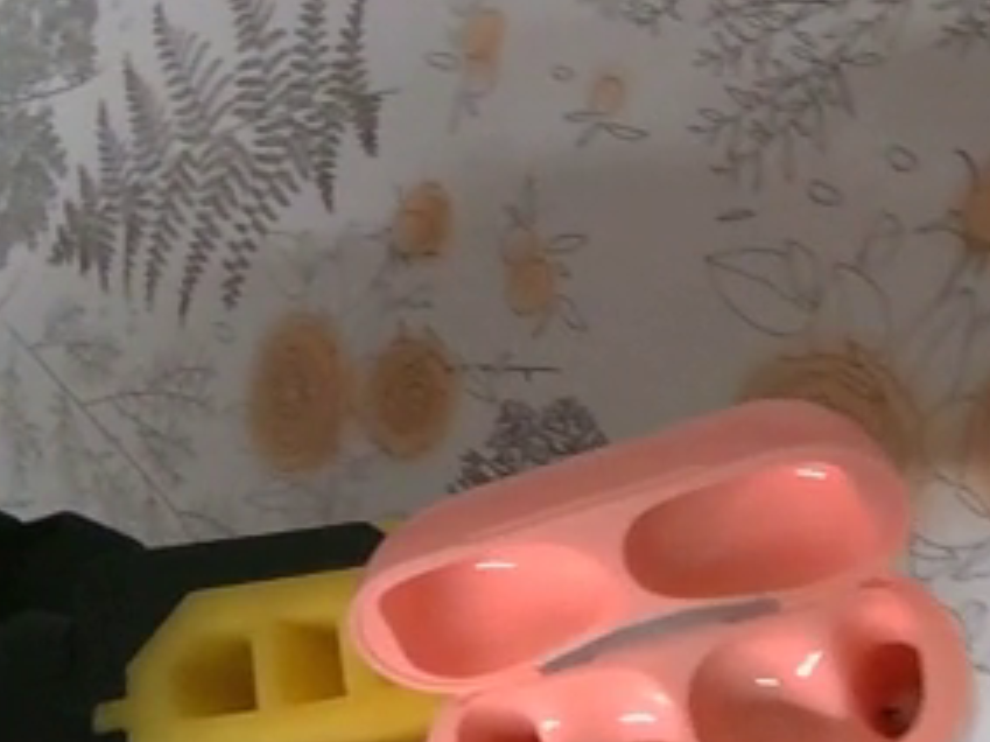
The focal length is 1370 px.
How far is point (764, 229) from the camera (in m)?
0.250
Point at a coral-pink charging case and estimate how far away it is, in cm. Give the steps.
Pixel: (634, 610)
Endpoints: (438, 713), (902, 567)
Span in the image = sqrt((902 - 438)**2 + (713 - 567)**2) = 486 px
Physical span ~ 5.4 cm
Depth = focal length * physical span / span in the image = 1370 * 5.4 / 486 = 15.2 cm
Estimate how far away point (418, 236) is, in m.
0.313
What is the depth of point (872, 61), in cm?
23.9
